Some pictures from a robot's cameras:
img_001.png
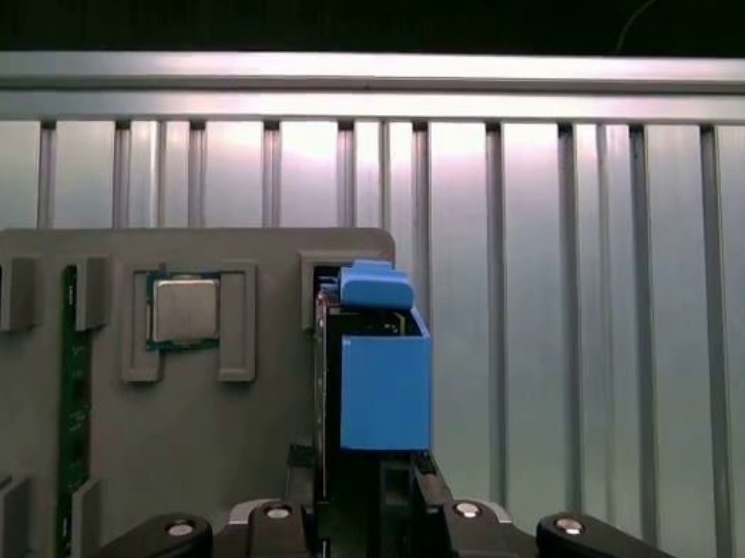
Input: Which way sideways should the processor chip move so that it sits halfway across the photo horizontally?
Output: right
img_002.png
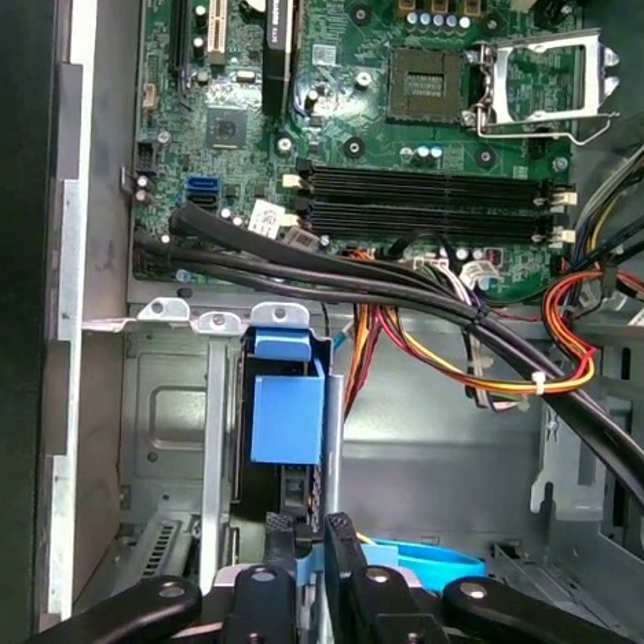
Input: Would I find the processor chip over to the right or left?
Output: right
